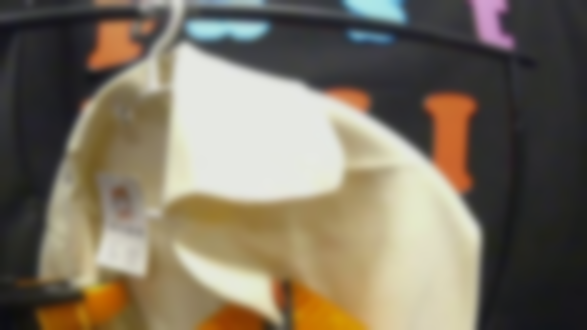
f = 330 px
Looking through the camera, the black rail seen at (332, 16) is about twenty-six centimetres away.
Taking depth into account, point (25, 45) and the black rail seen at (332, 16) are one hundred centimetres apart.
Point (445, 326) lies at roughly twelve centimetres from the camera.
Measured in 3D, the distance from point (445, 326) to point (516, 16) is one hundred eight centimetres.
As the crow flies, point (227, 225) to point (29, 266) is one hundred nineteen centimetres.
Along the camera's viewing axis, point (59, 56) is seventy-five centimetres out.
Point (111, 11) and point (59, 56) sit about eighty-three centimetres from each other.
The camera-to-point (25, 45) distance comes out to sixty-six centimetres.
